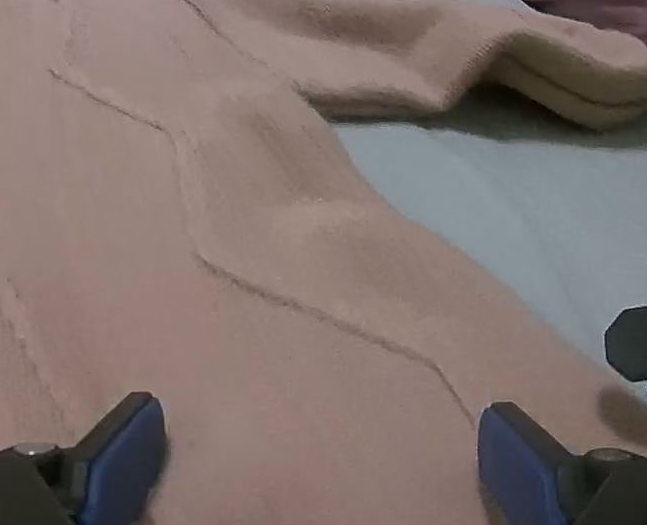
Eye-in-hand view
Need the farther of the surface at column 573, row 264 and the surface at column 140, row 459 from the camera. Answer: The surface at column 573, row 264
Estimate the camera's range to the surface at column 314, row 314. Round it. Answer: 20 centimetres
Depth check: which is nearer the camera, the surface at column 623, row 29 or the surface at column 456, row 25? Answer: The surface at column 456, row 25
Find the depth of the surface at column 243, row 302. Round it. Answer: 20 centimetres
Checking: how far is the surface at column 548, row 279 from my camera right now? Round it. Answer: 26 centimetres
